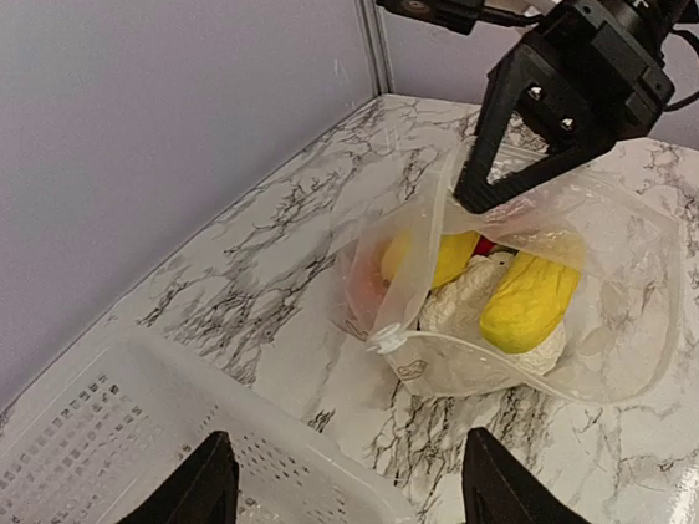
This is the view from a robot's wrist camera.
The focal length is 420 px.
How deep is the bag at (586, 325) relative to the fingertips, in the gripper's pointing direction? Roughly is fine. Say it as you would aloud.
one hundred ninety-five millimetres

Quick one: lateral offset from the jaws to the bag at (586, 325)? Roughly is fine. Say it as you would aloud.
right two hundred nine millimetres

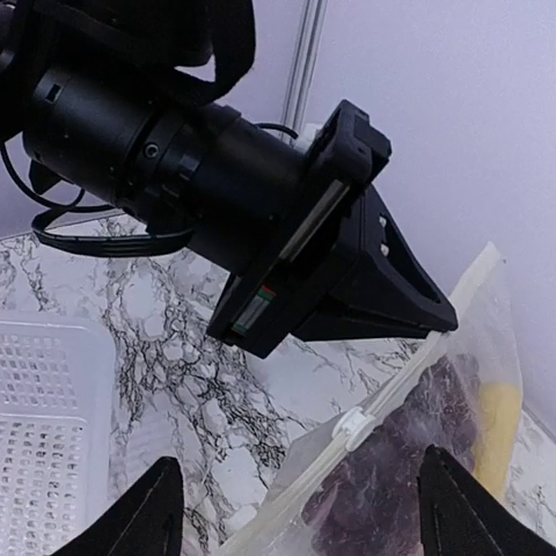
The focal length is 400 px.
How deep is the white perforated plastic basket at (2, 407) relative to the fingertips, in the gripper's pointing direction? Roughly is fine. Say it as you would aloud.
one hundred fifty-five millimetres

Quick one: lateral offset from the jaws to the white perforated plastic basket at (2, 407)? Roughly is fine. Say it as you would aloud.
left two hundred eighty-three millimetres

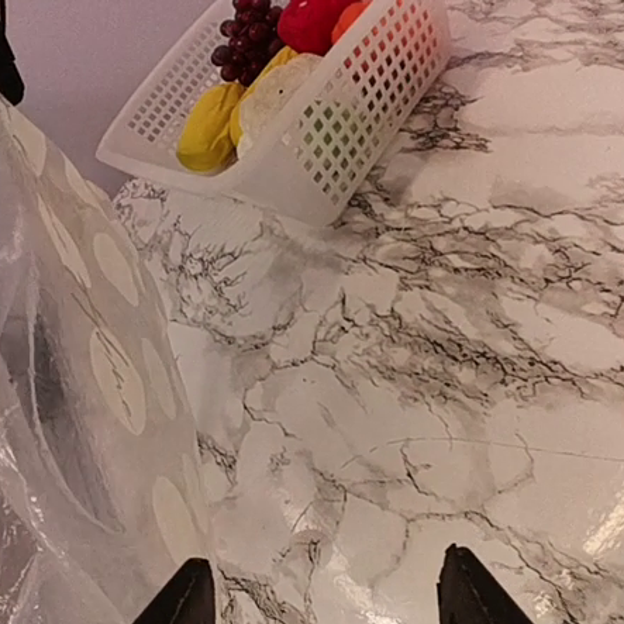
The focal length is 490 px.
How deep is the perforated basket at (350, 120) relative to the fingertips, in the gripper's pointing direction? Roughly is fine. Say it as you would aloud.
two hundred fifty-six millimetres

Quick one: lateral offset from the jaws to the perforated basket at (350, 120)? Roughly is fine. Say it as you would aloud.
right twenty-two millimetres

